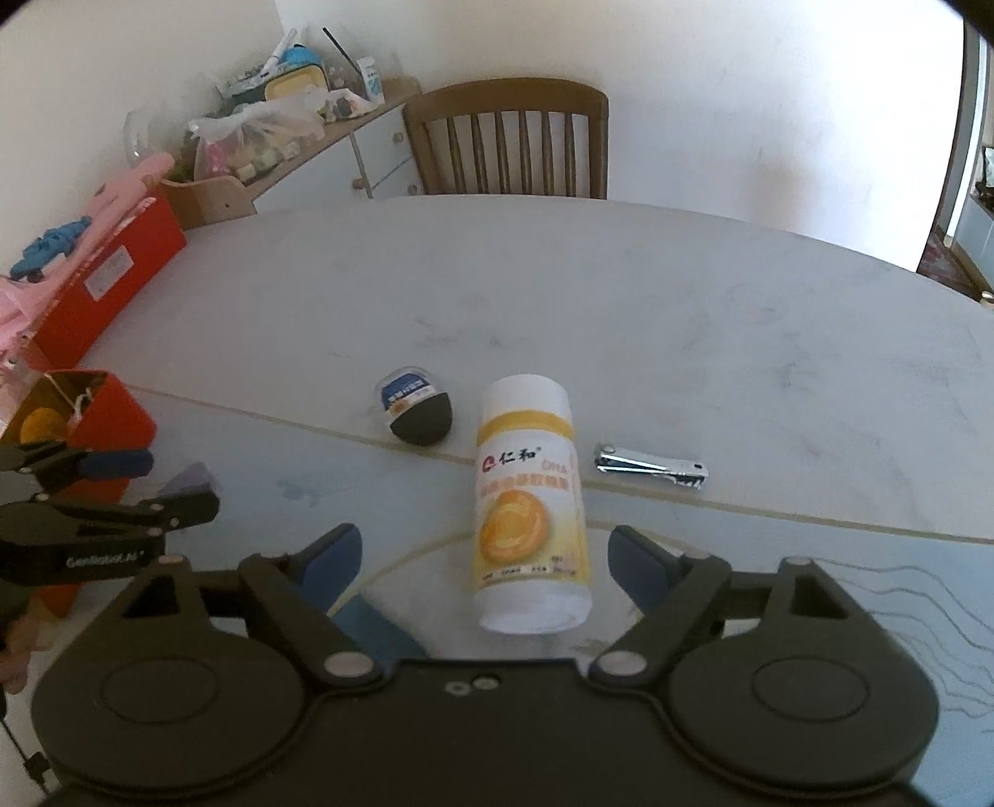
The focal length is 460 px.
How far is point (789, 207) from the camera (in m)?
0.81
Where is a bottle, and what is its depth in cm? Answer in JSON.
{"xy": [529, 567], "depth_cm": 15.2}
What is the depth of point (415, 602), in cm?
19.4
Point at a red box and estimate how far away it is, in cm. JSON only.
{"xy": [146, 236], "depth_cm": 47.0}
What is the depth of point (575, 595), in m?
0.15
